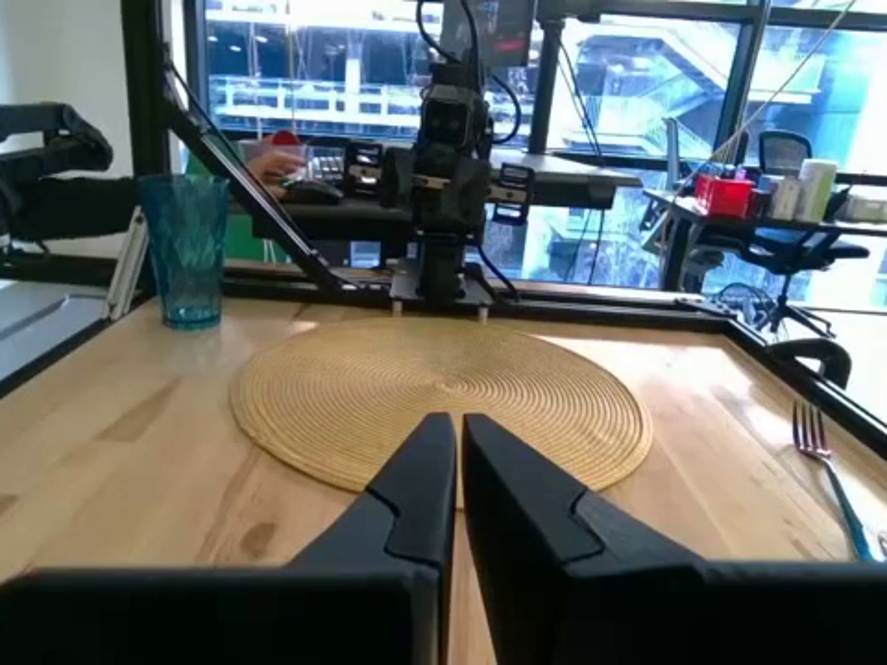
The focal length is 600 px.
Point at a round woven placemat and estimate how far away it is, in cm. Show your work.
Pixel: (335, 394)
Edge pixels: (231, 405), (638, 402)
Size in the image = √((638 - 231)² + (405 - 402)²) = 407 px
Actual size ≈ 36.2 cm
Distance = focal length · actual size / size in the image = 600 · 36.2 / 407 = 53.4 cm
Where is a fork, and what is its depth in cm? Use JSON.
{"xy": [812, 446], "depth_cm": 49.3}
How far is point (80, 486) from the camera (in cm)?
38.1
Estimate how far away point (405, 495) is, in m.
0.073
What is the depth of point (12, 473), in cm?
38.6
